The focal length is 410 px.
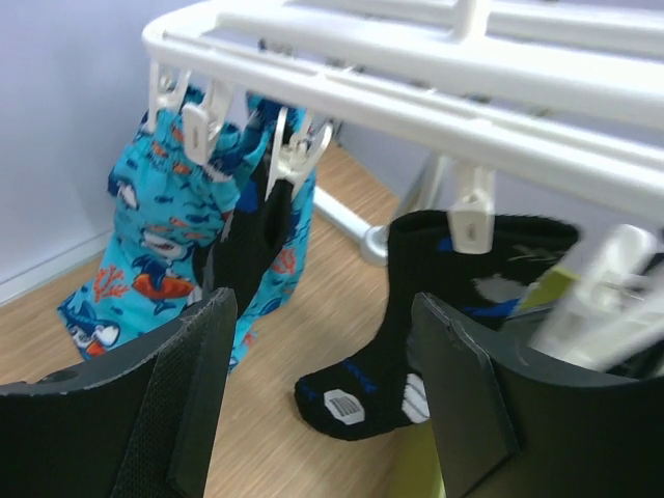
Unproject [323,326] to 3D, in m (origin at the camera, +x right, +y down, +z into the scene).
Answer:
(-0.013, 0.098, 0.535)

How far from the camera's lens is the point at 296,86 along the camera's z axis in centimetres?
18.2

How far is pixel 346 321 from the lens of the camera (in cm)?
54.9

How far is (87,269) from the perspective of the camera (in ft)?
1.606

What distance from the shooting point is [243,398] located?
458 millimetres

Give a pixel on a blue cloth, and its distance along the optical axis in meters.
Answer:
(156,249), 0.414 meters

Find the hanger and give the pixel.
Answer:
(415, 109)

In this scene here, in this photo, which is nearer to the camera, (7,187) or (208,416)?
(208,416)

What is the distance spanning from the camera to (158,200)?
342 mm

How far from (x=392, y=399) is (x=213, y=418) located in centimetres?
24.9

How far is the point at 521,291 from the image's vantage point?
0.216 meters

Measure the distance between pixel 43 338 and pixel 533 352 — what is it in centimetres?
50.1

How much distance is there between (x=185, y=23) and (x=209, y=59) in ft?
0.171

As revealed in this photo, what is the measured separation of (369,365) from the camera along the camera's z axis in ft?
1.116

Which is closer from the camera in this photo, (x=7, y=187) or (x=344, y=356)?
(x=7, y=187)

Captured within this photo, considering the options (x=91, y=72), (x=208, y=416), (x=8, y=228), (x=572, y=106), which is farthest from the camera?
(x=8, y=228)

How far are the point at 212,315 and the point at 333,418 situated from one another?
1.061ft

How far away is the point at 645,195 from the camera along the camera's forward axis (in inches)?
4.78

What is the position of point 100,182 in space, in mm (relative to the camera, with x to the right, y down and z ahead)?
(-269, -80, 467)
